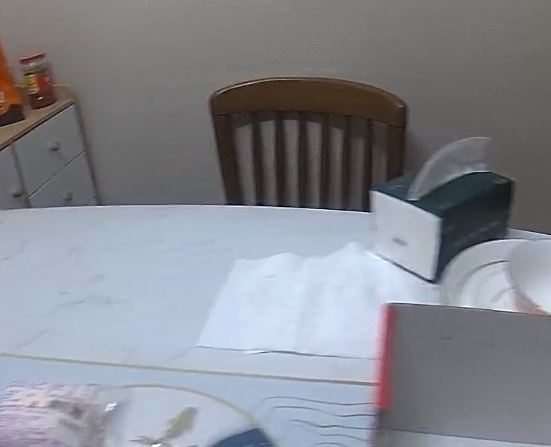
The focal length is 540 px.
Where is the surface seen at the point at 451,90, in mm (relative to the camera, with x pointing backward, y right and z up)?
(-1184, 396, 313)

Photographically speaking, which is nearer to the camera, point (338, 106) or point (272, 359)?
point (272, 359)

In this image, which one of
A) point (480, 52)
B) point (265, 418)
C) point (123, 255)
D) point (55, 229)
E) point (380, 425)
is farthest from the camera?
point (480, 52)

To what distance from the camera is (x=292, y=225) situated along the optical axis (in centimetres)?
63.7

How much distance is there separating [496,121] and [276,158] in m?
0.527

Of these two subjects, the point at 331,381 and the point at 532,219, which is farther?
the point at 532,219

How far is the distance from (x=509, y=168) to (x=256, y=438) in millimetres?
1088

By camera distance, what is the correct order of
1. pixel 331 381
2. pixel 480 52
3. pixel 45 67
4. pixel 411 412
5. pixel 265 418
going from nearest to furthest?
pixel 411 412 → pixel 265 418 → pixel 331 381 → pixel 480 52 → pixel 45 67

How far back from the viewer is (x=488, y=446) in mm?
338

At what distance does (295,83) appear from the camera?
1.196m

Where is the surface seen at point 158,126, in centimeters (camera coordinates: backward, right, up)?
(-133.6, -28.3, 24.8)

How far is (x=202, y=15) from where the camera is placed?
1.194 m

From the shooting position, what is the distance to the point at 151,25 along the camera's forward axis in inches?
48.00

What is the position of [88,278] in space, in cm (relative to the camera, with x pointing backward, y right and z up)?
(-56.4, -19.9, -5.5)

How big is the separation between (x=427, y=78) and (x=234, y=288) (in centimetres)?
85.8

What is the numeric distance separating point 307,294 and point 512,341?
231mm

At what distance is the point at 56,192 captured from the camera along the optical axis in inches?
48.22

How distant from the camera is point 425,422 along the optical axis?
347 millimetres

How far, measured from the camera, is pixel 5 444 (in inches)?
12.54

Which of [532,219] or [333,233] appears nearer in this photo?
[333,233]

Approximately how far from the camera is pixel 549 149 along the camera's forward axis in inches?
46.99

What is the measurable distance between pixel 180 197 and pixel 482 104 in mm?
784

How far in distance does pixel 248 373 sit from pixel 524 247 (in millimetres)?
243
